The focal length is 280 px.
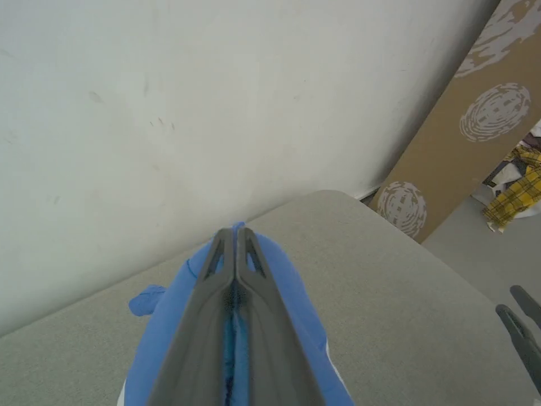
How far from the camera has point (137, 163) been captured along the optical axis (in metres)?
0.39

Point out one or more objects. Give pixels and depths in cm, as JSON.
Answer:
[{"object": "white wall", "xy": [111, 112], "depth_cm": 32.2}]

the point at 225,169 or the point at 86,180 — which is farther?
the point at 225,169

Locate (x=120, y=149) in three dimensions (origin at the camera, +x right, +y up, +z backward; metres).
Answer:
(-0.206, 0.072, -0.362)

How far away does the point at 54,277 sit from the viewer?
0.44m

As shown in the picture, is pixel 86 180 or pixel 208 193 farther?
pixel 208 193

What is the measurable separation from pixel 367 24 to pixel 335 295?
0.46 m

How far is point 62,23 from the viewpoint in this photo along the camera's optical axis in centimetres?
23.9

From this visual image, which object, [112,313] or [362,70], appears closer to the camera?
[112,313]

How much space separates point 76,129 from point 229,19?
0.23 m

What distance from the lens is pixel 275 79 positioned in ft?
1.44

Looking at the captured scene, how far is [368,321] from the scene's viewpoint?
45.0 centimetres

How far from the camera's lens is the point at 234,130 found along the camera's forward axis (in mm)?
461

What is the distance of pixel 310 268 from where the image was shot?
513 mm

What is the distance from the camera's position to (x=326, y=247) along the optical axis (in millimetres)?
569

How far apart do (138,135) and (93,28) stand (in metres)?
0.14

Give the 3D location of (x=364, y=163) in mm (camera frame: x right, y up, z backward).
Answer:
(273, 117, -856)

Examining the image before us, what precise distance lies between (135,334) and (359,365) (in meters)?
0.30
